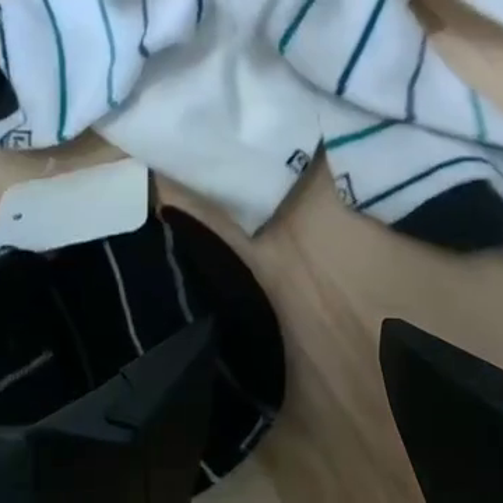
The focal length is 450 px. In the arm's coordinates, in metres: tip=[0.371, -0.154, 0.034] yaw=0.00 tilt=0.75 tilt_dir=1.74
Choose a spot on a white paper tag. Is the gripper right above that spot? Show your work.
White paper tag: pixel (71, 207)
Where the gripper would land: (305, 352)
Offset right in the image: about -0.071 m
Offset up in the image: about 0.044 m
Image right, in the arm's axes = (cos(yaw), sin(yaw)) = (cos(0.00), sin(0.00)) = (1.000, 0.000)
Image up, in the arm's axes = (-sin(yaw), cos(yaw)) = (0.000, 1.000)
Move = offset right * image right + offset up * image up = -0.071 * (1.000, 0.000) + 0.044 * (0.000, 1.000) = (-0.071, 0.044) m
Target = tip + move = (0.371, -0.154) + (-0.071, 0.044) = (0.300, -0.110) m
Distance to move = sqrt((-0.071)^2 + 0.044^2) = 0.084 m
Lined up (within 0.02 m)? 0.084 >= 0.02, so no
